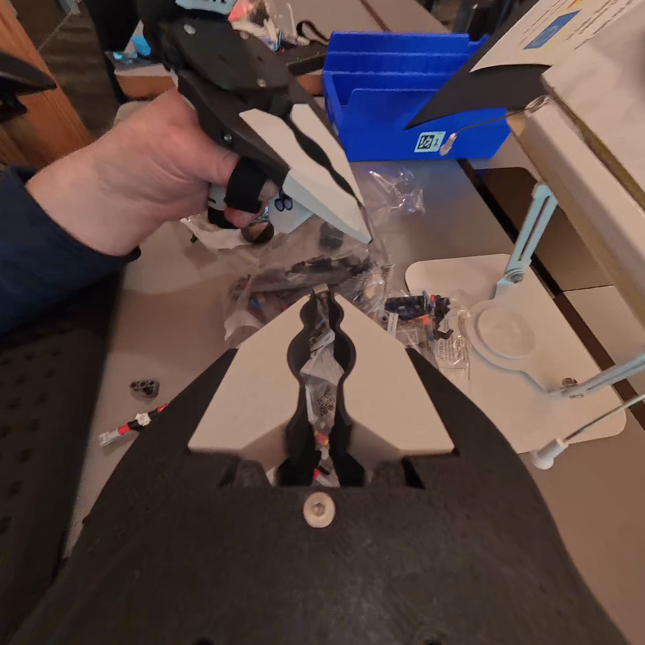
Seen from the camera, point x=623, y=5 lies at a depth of 19 cm.
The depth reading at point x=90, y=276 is 25 cm.
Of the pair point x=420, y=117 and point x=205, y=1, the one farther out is point x=420, y=117.
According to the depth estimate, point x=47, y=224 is 20 cm from the camera.
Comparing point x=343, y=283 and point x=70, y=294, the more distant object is point x=70, y=294.
